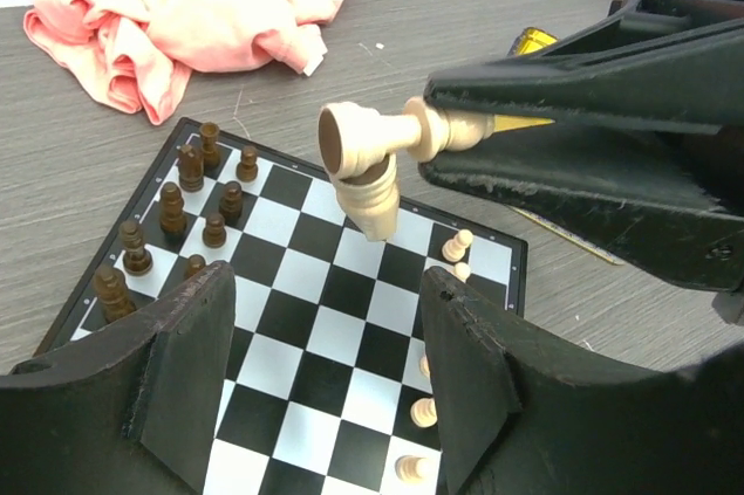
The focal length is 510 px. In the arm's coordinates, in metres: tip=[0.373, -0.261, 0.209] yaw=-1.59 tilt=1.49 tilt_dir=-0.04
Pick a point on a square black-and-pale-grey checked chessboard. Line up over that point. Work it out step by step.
Square black-and-pale-grey checked chessboard: at (326, 383)
Spot straight below the gripper: (326, 277)
Offset right in the picture ≈ 0.035 m
Offset up in the picture ≈ 0.022 m (measured in the arm's xy plane; from this camera angle, the point appears below the landing spot)
Picture right, in the arm's axes = (cos(yaw), sin(yaw)) = (cos(-1.59), sin(-1.59)) = (-0.019, -1.000)
Picture up, in the arm's axes = (-sin(yaw), cos(yaw)) = (1.000, -0.019)
Move = offset right · picture right + offset up · picture up = 0.035 · (-0.019, -1.000) + 0.022 · (1.000, -0.019) = (0.021, -0.035) m
Goal = tip + move = (0.373, -0.261) + (0.021, -0.035) = (0.394, -0.296) m
Length of the move = √(0.021² + (-0.035)²) = 0.041 m
Already lined up (within 0.02 m)? 0.041 ≥ 0.02, so no
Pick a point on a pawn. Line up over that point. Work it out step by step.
Pawn: at (216, 234)
Spot straight below the gripper: (326, 277)
Offset right in the picture ≈ -0.041 m
Offset up in the picture ≈ 0.105 m
Picture right, in the arm's axes = (cos(yaw), sin(yaw)) = (cos(-1.59), sin(-1.59)) = (-0.019, -1.000)
Picture up, in the arm's axes = (-sin(yaw), cos(yaw)) = (1.000, -0.019)
Move = offset right · picture right + offset up · picture up = -0.041 · (-0.019, -1.000) + 0.105 · (1.000, -0.019) = (0.106, 0.039) m
Goal = tip + move = (0.373, -0.261) + (0.106, 0.039) = (0.479, -0.222) m
Length of the move = √(0.106² + 0.039²) = 0.113 m
Already lined up (within 0.02 m)? 0.113 ≥ 0.02, so no
